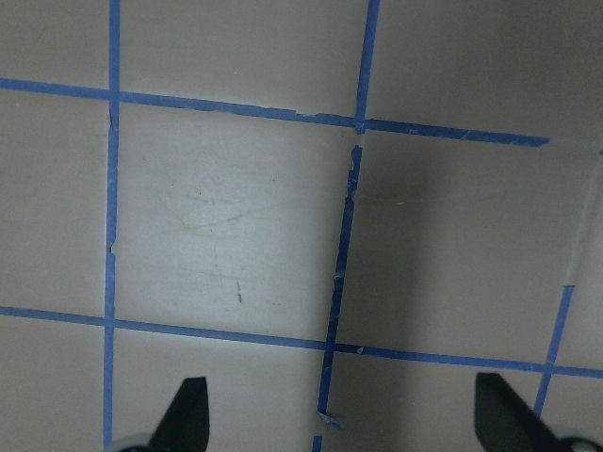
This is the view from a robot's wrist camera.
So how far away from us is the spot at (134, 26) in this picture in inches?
16.1 inches

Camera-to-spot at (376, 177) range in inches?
17.1 inches

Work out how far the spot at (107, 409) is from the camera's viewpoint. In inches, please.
19.6 inches

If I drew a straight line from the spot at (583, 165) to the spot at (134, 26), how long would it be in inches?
17.8 inches

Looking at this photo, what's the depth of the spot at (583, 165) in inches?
16.9 inches

